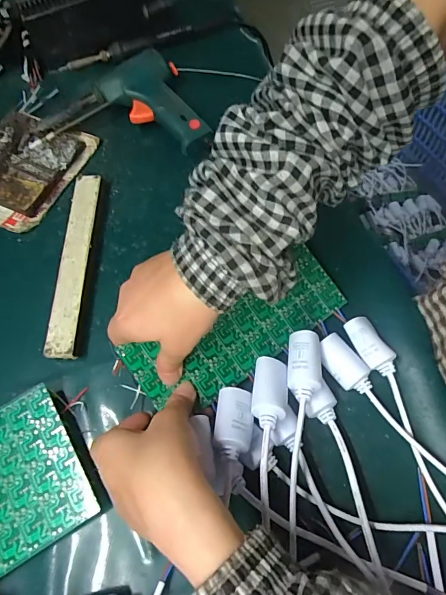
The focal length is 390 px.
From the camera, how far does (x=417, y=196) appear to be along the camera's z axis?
1100mm

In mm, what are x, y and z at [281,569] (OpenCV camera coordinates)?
(29, 134, 194)

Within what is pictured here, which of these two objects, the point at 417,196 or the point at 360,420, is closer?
the point at 360,420

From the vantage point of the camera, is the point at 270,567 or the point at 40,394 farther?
the point at 40,394

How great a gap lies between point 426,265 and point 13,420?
38.80 inches

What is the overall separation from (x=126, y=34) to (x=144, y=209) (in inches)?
9.84

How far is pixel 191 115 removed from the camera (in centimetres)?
44.1

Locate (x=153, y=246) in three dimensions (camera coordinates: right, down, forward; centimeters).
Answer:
(-7.2, -5.3, 40.8)

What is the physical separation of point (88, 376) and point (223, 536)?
0.671 ft

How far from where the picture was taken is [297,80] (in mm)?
232

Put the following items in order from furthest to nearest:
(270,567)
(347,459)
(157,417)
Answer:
(347,459)
(157,417)
(270,567)

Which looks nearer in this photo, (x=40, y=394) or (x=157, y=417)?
(x=157, y=417)

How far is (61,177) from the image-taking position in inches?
17.41

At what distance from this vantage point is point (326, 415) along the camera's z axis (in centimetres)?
31.0

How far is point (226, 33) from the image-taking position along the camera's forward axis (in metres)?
0.523

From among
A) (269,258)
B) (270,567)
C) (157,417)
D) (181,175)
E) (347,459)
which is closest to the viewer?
(270,567)

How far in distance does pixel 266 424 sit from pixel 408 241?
3.005 feet

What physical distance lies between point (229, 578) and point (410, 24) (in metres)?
0.301

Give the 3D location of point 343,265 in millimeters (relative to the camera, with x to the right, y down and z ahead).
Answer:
(117, -31, 381)

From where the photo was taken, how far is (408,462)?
0.304 metres

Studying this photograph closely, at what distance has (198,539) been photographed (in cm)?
19.6

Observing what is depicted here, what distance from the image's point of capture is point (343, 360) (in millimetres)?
323

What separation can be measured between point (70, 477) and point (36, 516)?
0.034 metres
